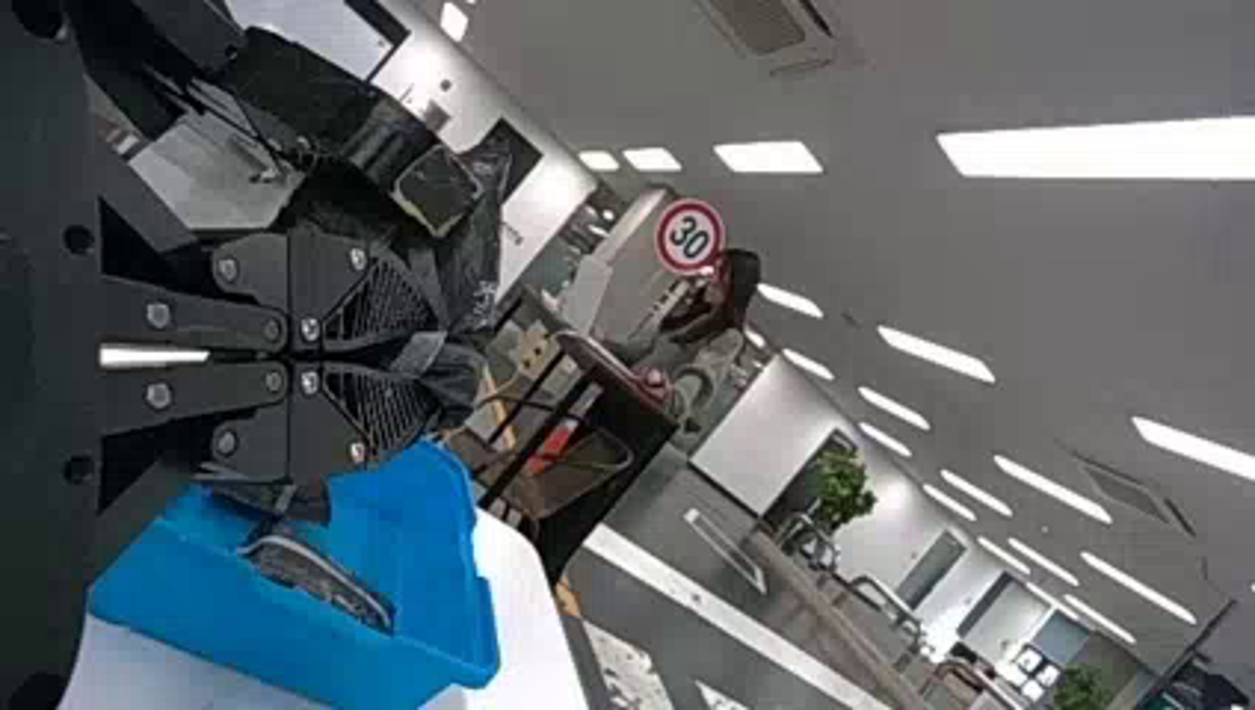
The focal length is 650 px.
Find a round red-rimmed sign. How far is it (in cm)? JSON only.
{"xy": [688, 235], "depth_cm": 384.4}
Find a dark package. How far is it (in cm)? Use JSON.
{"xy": [324, 578], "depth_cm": 43.3}
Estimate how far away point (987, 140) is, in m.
2.645
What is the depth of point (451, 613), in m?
0.463
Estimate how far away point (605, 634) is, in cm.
277.8
